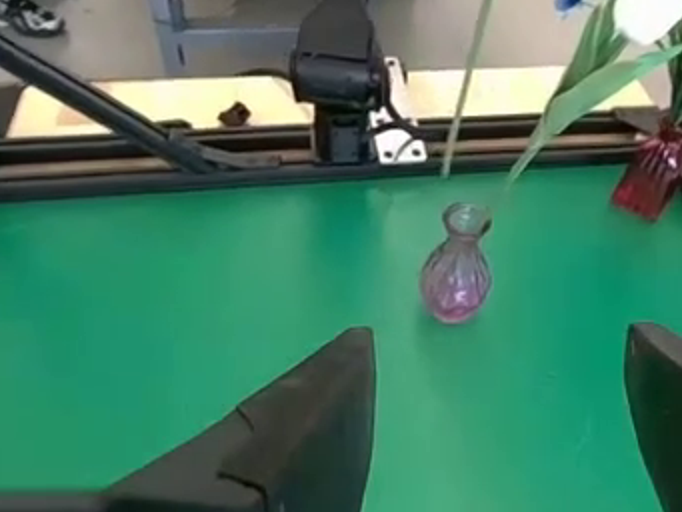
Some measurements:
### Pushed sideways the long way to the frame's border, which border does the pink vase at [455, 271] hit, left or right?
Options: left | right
left

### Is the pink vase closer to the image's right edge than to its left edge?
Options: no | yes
yes

